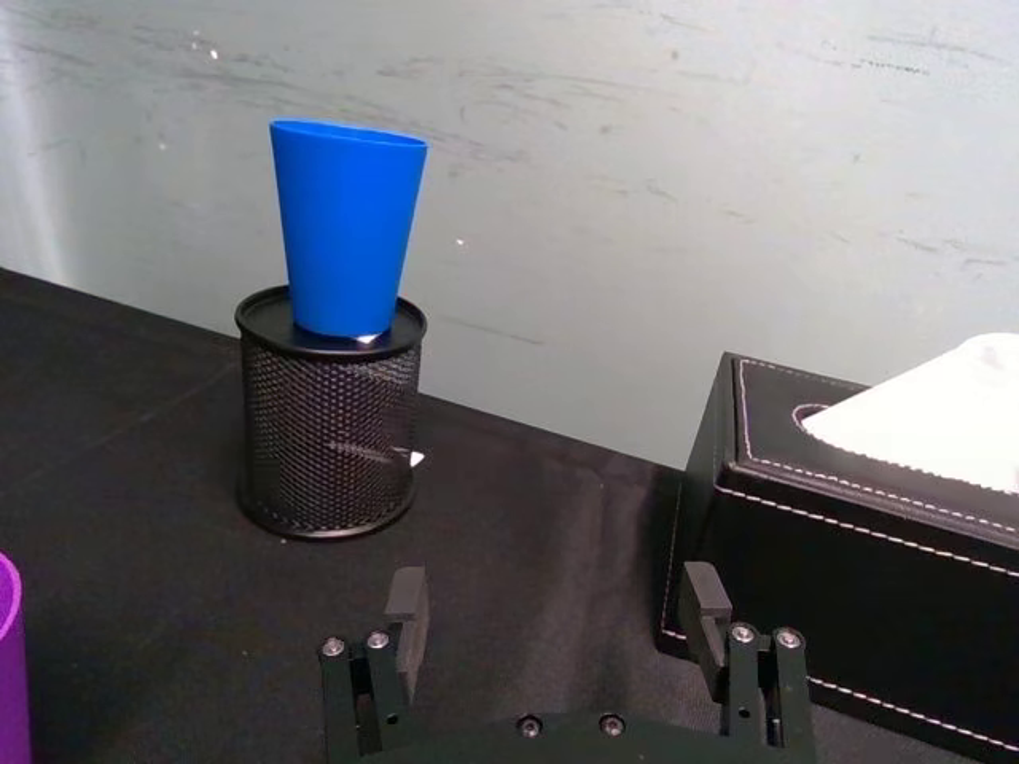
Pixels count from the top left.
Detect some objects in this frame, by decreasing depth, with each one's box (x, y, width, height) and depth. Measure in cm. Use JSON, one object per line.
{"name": "black mesh pen holder", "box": [236, 286, 191, 252], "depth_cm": 26.4}
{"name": "white tissue", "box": [802, 333, 217, 160], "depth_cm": 25.5}
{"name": "blue plastic cup", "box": [271, 119, 156, 218], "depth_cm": 23.7}
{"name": "black leather tissue box", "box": [658, 355, 361, 406], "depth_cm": 21.9}

